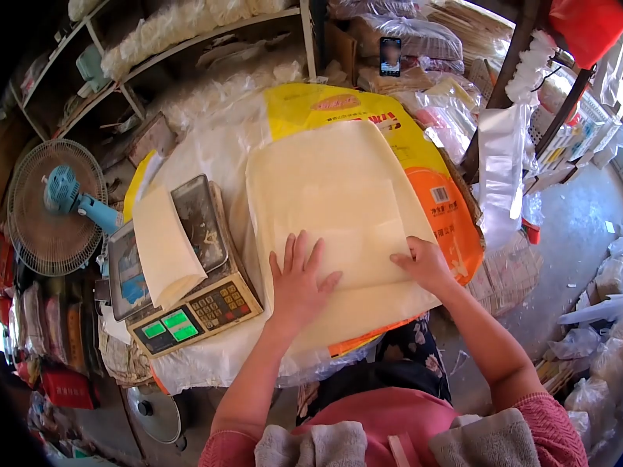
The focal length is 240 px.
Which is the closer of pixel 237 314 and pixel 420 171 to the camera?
pixel 237 314

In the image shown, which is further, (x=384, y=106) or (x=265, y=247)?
(x=384, y=106)

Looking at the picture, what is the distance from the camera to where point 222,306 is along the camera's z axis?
1.415 ft

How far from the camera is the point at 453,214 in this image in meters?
0.49

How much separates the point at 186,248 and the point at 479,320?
1.586 feet

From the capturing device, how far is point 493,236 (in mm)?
371

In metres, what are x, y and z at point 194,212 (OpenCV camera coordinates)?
(-0.251, -0.045, 0.467)

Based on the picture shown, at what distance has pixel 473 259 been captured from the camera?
1.442ft

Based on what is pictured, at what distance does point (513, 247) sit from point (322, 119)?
971 mm

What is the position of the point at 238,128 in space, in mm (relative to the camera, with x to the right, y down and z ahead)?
(-239, -331, 688)

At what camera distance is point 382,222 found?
0.43 m

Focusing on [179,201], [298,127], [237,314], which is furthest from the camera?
[298,127]

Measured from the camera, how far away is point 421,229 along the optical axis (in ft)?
1.38

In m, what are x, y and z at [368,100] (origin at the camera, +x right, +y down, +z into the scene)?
(0.174, -0.440, 0.685)

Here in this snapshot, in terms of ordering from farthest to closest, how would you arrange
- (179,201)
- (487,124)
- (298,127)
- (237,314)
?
1. (298,127)
2. (179,201)
3. (237,314)
4. (487,124)

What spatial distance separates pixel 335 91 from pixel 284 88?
19.1 centimetres

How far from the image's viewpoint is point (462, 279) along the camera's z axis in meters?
0.47

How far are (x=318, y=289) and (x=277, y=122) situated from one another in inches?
20.85

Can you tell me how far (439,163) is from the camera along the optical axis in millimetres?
533

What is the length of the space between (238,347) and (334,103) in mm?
729

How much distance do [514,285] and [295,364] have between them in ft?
3.11

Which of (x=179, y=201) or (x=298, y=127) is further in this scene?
(x=298, y=127)

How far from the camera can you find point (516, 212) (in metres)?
0.32
